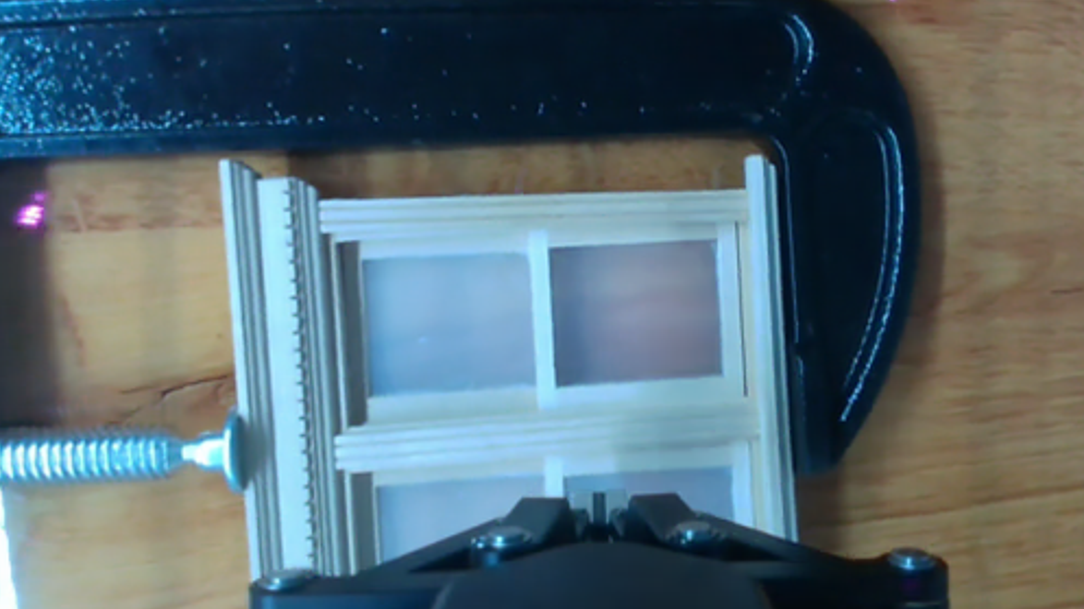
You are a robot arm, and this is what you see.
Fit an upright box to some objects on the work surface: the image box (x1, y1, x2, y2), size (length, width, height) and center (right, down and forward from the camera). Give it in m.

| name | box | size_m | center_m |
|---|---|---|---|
| white miniature window frame | [220, 157, 796, 576] | [0.145, 0.108, 0.024] | [-0.007, 0.014, 0.279] |

